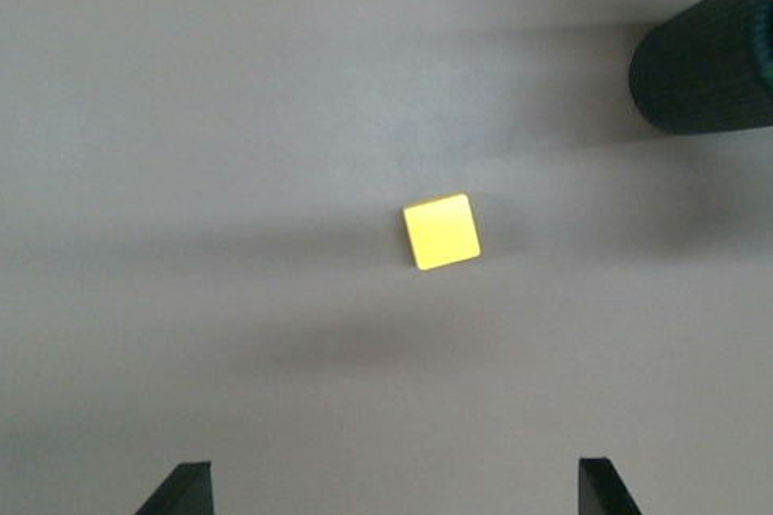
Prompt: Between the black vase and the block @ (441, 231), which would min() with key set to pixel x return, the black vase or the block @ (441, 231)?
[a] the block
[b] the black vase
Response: a

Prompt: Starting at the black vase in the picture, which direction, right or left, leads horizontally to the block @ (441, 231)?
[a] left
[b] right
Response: a

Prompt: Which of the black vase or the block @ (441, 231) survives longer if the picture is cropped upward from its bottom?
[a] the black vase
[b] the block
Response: a

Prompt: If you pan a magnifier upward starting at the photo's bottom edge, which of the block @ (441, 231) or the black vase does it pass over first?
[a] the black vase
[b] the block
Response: b

